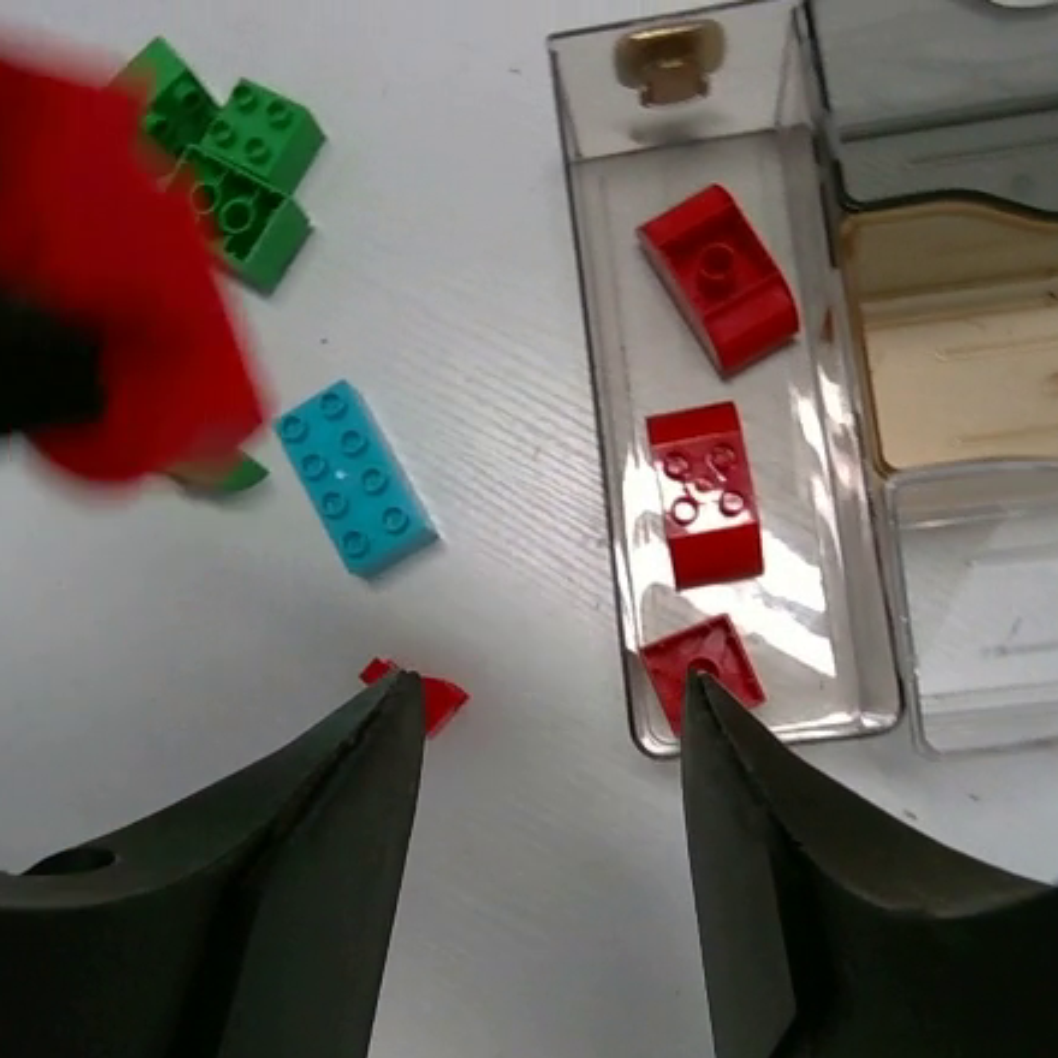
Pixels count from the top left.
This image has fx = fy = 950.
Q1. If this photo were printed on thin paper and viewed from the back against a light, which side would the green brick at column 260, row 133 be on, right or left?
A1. Right

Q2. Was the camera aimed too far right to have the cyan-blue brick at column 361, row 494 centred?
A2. Yes

